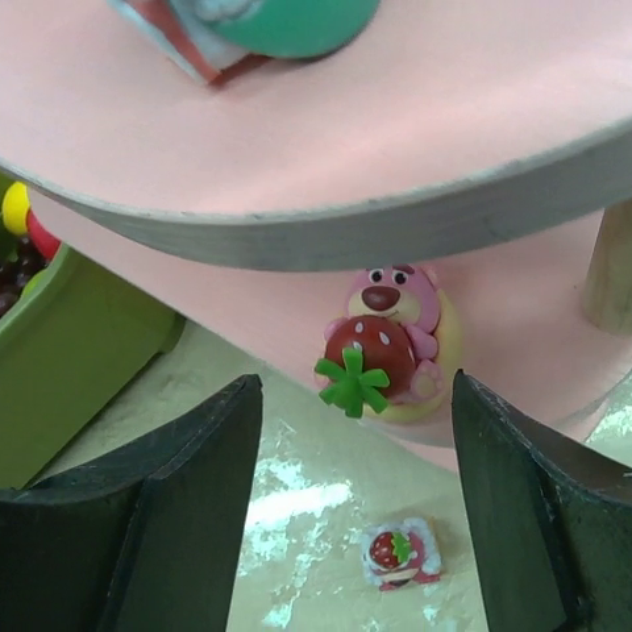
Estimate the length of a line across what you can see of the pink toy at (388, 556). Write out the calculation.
True span: about 5.2 cm
Edges: (362, 561), (437, 547)
Span in pixels = sqrt((437 - 362)^2 + (561 - 547)^2) = 76 px
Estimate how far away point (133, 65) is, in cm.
7.2
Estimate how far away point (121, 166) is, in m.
0.06
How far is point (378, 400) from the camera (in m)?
0.16
